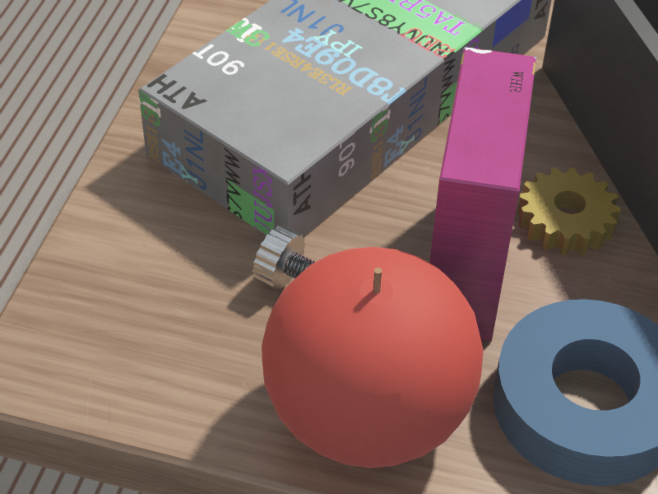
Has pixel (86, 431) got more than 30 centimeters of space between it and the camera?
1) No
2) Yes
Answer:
2)
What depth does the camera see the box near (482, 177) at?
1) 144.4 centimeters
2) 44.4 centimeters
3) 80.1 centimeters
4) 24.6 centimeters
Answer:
2)
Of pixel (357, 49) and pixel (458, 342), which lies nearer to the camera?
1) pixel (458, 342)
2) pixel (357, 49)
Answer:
1)
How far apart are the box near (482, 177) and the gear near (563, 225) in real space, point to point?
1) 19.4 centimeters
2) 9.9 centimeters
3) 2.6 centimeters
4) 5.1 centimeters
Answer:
2)
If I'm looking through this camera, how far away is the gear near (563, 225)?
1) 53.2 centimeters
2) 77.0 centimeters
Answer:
1)
